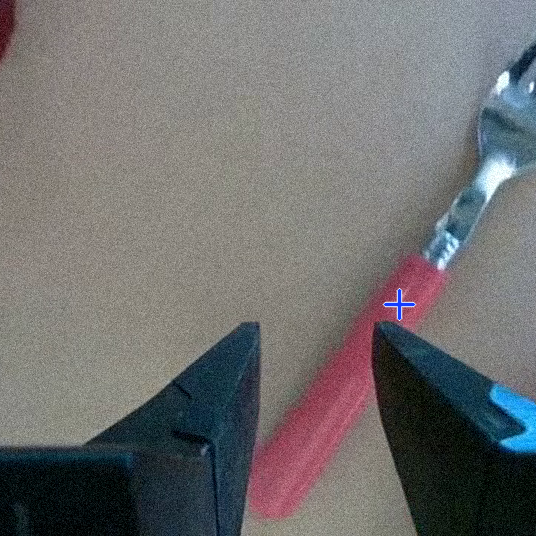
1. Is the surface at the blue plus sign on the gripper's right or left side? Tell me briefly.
Going by the photo, right.
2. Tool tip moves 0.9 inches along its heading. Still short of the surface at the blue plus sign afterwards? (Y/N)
Y
